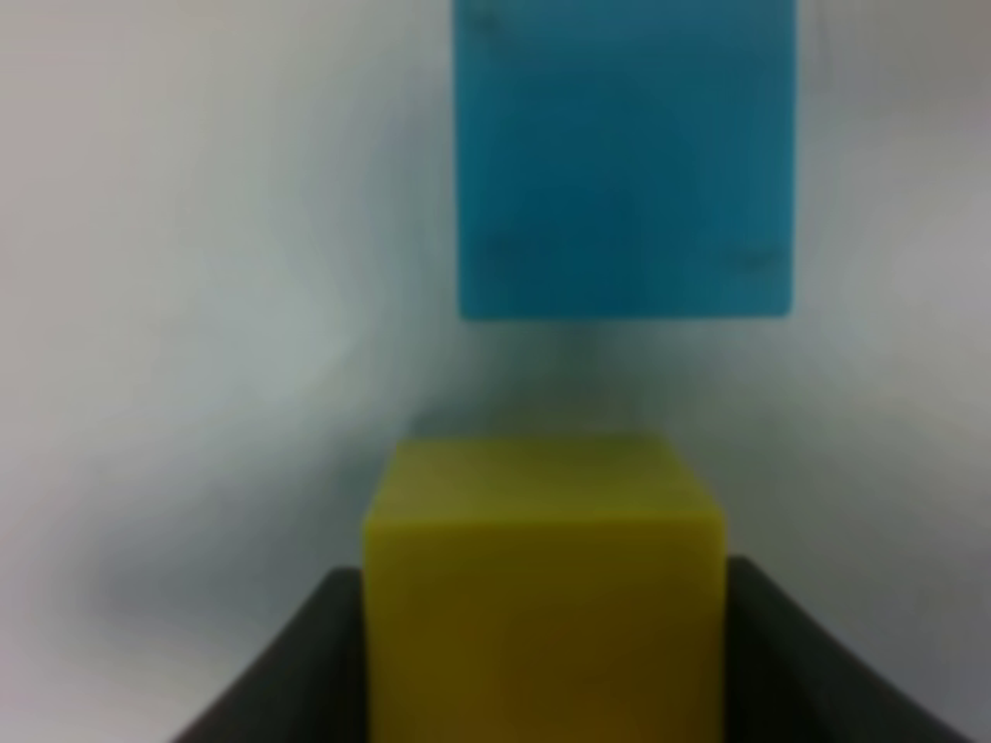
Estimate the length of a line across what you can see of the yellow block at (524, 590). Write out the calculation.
True size ≈ 4.3 cm
Edges: (366, 590), (723, 590)
Size in pixels = 723 - 366 = 357 px
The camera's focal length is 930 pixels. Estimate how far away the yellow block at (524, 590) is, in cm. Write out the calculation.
Distance = focal length × true size / size in pixels = 930 × 4.3 / 357 = 11.2 cm
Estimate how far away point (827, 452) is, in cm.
15.0
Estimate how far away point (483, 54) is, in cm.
11.1
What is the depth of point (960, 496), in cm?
15.1
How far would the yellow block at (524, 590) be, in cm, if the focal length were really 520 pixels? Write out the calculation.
Distance = focal length × true size / size in pixels = 520 × 4.3 / 357 = 6.3 cm
